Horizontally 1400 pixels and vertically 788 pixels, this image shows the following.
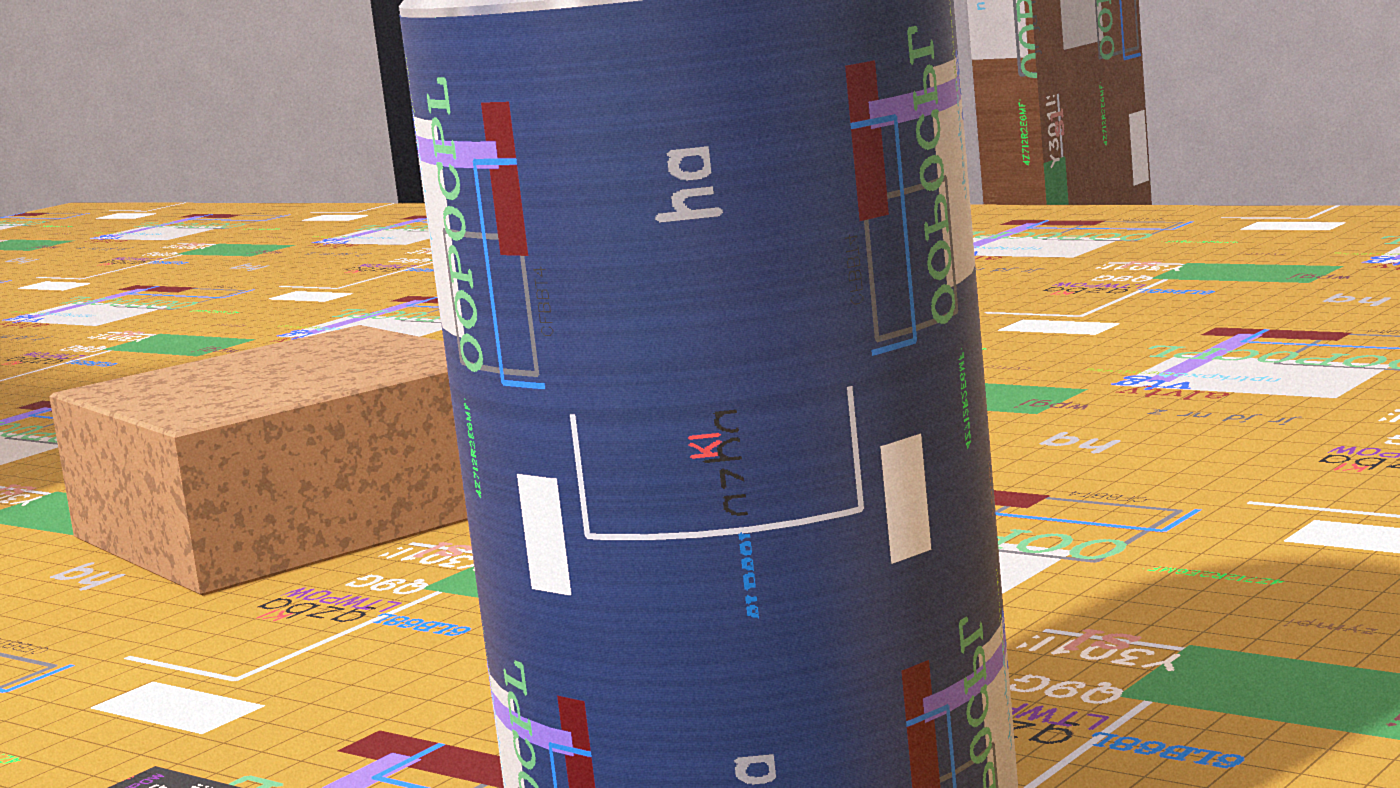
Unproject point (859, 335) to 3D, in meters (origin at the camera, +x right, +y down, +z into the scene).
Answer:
(0.018, -0.007, 0.252)

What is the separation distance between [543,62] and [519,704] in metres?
0.079

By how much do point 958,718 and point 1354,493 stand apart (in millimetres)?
196

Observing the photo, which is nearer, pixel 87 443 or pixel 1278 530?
pixel 1278 530

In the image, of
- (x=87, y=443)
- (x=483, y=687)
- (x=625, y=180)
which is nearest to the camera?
(x=625, y=180)

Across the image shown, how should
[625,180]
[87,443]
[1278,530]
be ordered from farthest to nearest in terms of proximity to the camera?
1. [87,443]
2. [1278,530]
3. [625,180]

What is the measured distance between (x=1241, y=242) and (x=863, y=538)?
0.489 m

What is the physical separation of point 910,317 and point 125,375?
487 mm

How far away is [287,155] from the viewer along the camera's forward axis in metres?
3.699

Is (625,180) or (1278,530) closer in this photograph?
(625,180)

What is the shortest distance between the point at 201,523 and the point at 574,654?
0.685 ft

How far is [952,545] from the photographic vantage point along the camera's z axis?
10.46 inches

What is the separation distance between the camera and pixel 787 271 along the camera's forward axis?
0.247m

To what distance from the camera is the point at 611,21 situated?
241mm

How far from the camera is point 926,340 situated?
0.259 meters

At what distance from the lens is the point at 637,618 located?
10.12 inches

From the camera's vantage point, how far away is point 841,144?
0.812ft

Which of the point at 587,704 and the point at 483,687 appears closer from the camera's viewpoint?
the point at 587,704

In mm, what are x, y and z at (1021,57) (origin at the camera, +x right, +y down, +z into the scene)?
(273, -285, 1916)

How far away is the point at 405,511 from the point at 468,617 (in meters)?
0.062

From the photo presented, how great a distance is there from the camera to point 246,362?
513 mm

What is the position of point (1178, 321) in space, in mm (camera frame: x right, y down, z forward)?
(129, -20, 611)

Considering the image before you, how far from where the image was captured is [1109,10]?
200.2 cm
